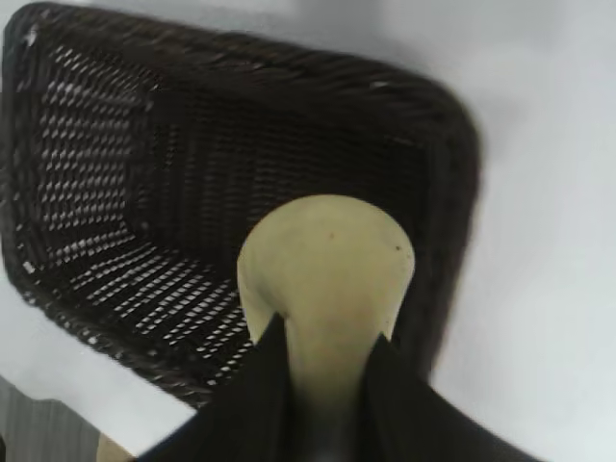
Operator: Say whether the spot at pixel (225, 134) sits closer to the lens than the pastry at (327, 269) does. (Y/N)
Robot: N
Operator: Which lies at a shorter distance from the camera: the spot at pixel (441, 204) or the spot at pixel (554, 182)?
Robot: That would be the spot at pixel (441, 204).
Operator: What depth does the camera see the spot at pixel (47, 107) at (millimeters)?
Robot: Estimated at 327 millimeters.
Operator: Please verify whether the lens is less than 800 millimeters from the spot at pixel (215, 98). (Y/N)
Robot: Y
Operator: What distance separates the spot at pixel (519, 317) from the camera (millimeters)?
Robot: Roughly 274 millimeters.
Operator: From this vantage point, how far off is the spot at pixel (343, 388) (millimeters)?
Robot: 87 millimeters or so.
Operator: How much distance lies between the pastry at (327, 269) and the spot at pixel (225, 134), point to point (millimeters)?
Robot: 252 millimeters
